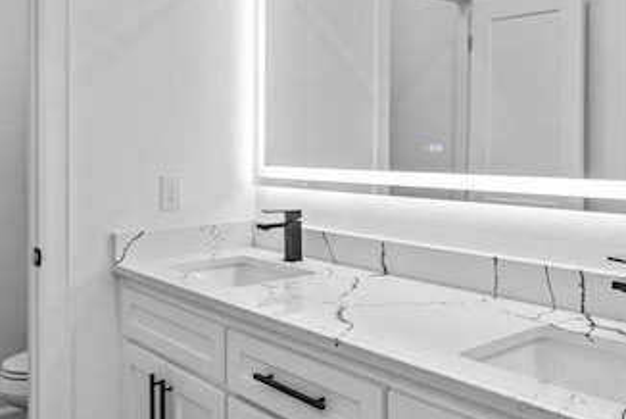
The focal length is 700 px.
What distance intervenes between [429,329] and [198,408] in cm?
78

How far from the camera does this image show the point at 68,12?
2.20 metres

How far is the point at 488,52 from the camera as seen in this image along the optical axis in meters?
1.82

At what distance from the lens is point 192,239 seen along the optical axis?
248cm

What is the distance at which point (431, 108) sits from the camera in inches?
79.7

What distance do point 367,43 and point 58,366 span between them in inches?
55.3

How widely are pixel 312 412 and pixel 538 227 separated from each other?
708 mm

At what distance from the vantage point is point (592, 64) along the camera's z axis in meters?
1.58

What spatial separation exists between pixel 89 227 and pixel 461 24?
1.33m

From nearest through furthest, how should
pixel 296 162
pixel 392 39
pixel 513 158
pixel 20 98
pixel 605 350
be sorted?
pixel 605 350
pixel 513 158
pixel 392 39
pixel 296 162
pixel 20 98

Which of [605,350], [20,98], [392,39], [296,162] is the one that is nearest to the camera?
[605,350]

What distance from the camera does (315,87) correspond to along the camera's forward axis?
2.42 m

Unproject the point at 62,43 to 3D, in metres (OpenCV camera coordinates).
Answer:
(-0.78, -0.52, 2.19)

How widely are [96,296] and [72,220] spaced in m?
0.27

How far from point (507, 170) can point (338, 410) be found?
769 mm

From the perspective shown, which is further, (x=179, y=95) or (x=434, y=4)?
(x=179, y=95)

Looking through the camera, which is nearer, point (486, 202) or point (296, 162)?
point (486, 202)

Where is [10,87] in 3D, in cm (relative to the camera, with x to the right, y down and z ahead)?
(-128, -52, 301)

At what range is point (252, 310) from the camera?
1.68 m

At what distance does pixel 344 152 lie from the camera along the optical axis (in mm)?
2330

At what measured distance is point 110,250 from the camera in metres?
2.36

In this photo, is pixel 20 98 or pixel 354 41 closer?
pixel 354 41

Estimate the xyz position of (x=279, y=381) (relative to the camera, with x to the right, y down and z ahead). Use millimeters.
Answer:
(-73, 385, 1638)
